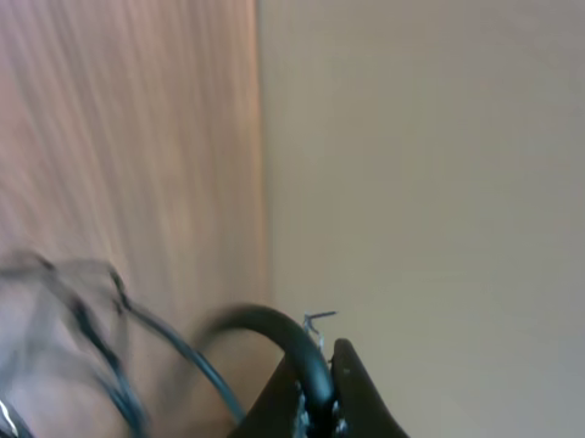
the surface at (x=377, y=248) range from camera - 52.6 cm
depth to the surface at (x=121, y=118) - 43.9 cm
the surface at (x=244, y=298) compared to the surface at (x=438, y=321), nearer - the surface at (x=438, y=321)
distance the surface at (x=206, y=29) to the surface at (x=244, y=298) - 41.9 cm
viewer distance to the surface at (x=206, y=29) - 48.2 cm
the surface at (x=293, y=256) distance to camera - 64.6 cm
